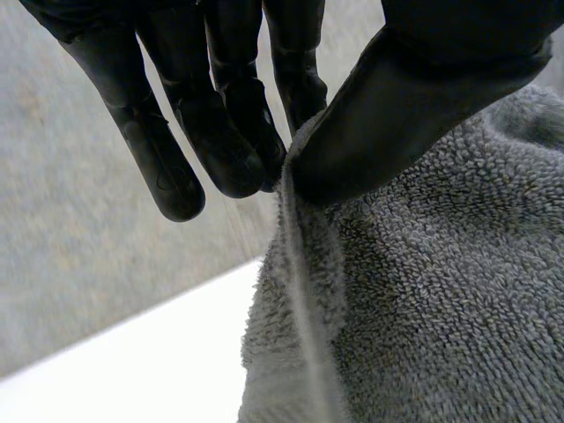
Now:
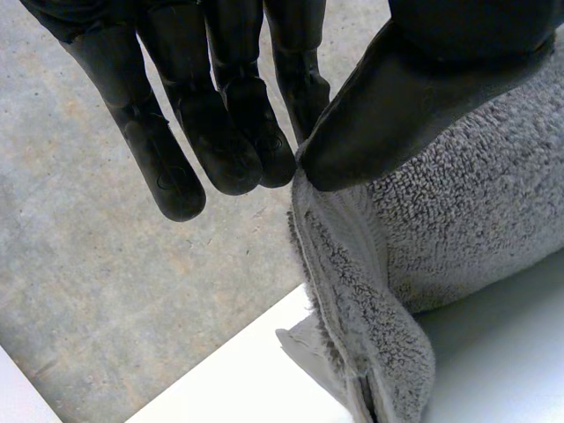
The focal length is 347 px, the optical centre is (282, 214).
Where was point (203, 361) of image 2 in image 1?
[69, 348]
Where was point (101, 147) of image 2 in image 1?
[5, 137]
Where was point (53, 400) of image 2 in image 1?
out of view
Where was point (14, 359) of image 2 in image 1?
out of view
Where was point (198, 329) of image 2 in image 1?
[71, 320]
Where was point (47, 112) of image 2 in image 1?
out of view
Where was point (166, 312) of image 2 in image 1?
[42, 301]
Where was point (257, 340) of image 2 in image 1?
[117, 344]
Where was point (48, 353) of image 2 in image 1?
out of view
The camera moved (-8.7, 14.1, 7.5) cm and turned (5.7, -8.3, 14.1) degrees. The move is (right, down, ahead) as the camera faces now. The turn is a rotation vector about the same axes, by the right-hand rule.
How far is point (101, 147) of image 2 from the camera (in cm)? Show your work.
Match in image 1: (5, 137)
Lens distortion: small
With the camera's turn undone = (5, 137) rotated by (-5.7, 8.3, -14.1) degrees = (75, 234)
Disparity in y = 234 − 147 = 87 px
Pixels from centre = 234 − 214 = 20 px
Depth = (focal length × move down − pixels from centre × move ahead) ÷ disparity = (347 × 14.1 − 20 × 7.5) ÷ 87 = (4892.7 − 150) ÷ 87 = 4742.7 ÷ 87 = 54.5 cm
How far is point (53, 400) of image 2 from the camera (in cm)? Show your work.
Match in image 1: out of view, so can't triangulate
Depth by eye ≈ 49.9 cm
